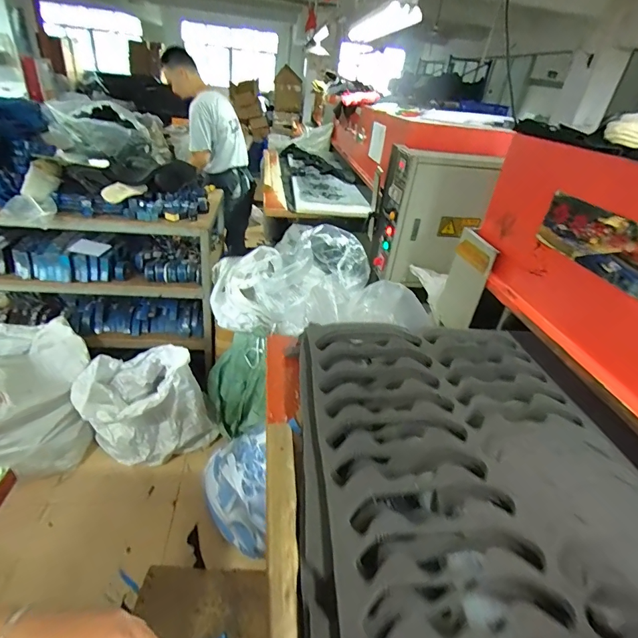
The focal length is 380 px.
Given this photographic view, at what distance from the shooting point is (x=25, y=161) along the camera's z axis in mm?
1314

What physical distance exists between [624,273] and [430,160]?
2.673ft

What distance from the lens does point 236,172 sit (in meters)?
2.285

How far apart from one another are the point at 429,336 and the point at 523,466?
0.329 m

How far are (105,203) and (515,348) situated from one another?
144.8 cm

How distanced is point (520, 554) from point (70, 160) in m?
1.797

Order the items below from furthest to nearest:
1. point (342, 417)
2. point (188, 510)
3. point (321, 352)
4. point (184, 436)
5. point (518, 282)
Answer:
point (184, 436)
point (188, 510)
point (518, 282)
point (321, 352)
point (342, 417)

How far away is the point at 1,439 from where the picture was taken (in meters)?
1.380

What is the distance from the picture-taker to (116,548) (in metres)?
1.399

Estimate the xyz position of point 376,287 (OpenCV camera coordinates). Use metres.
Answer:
(0.175, -0.095, 1.148)

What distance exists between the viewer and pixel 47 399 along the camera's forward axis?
1431mm

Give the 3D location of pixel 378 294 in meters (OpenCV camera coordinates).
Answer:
(0.179, -0.074, 1.131)

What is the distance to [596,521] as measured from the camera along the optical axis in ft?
1.645

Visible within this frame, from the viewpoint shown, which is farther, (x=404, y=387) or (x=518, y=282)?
(x=518, y=282)

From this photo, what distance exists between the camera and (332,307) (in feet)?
3.774

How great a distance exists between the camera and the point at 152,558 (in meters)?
1.395

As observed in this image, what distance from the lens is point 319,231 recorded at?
69.02 inches

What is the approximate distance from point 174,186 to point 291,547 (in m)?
1.542

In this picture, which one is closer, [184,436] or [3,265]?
[3,265]

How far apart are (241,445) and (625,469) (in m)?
1.160

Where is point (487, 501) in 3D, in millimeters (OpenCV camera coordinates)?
(224, 243, 514)

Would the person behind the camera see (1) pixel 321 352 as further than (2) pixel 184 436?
No

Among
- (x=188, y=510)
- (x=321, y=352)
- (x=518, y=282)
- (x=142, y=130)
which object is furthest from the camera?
(x=142, y=130)
